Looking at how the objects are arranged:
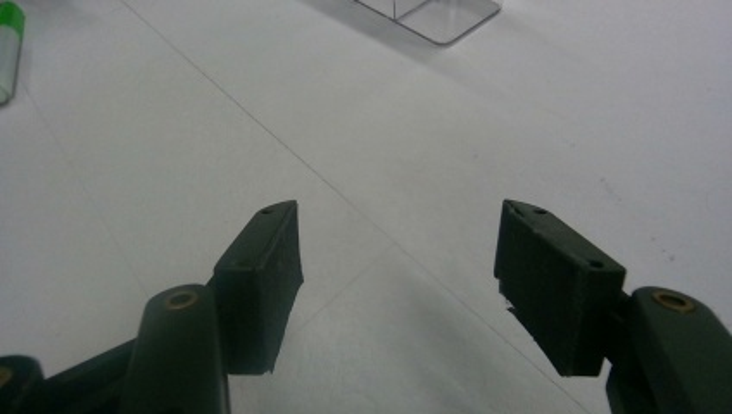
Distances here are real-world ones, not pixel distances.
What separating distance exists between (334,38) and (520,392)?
0.223 meters

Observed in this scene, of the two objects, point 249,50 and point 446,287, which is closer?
point 446,287

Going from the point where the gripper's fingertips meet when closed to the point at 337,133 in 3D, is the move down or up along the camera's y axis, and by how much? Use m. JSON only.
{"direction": "up", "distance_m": 0.045}

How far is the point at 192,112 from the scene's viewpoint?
0.221m

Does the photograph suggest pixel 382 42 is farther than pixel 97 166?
Yes

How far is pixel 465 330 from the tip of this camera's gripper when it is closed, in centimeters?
5.7

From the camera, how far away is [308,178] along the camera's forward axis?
18.6 centimetres

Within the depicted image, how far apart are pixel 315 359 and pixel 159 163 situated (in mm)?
138

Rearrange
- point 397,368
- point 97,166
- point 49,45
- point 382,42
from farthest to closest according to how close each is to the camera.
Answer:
point 49,45
point 382,42
point 97,166
point 397,368

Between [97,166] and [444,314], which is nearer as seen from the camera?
[444,314]

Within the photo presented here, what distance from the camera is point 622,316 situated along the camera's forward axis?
68 mm

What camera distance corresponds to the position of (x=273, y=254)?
0.079m

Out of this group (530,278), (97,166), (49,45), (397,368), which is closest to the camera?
(530,278)

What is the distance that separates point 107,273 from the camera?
0.554 ft

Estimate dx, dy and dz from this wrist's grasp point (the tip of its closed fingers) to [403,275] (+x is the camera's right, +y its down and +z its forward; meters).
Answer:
(0.007, 0.022, 0.042)

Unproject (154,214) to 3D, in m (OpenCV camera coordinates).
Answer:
(-0.104, 0.004, 0.184)

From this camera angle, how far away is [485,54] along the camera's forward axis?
22.2 centimetres

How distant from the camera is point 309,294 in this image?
0.154 metres

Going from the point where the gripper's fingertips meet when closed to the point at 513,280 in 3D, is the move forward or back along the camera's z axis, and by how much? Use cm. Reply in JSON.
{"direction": "back", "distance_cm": 1.9}

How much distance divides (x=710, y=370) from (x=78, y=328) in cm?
20.0

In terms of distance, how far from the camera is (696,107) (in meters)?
0.185

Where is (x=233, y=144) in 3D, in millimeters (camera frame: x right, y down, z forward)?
(-71, -34, 204)

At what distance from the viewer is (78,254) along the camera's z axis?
0.176 m

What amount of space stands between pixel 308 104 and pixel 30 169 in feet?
0.525

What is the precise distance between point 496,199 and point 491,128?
4.3cm

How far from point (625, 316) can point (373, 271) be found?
0.100 metres

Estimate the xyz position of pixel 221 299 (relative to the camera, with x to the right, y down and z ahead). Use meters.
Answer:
(-0.027, 0.017, 0.070)
